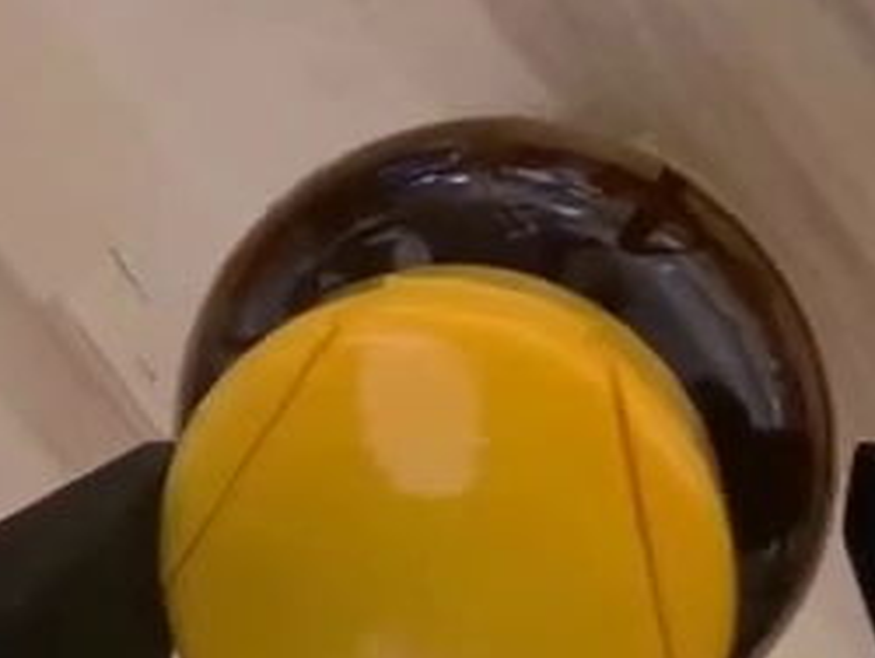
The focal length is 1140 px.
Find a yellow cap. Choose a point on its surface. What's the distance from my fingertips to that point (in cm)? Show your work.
Where the fingertips would meet: at (538, 486), depth ≈ 10.9 cm
Yellow cap: at (453, 568), depth ≈ 8.5 cm
Ahead = object depth - fingertip depth = 8.5 - 10.9 = -2.4 cm
Right of the fingertips ≈ -0.9 cm
Down from the fingertips ≈ 0.2 cm
Total distance = √(ahead² + right² + down²) = √((-2.4)² + (-0.9)² + 0.2²) = 2.6 cm
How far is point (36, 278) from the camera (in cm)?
24.2
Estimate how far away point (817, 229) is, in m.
0.210
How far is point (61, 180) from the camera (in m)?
0.238
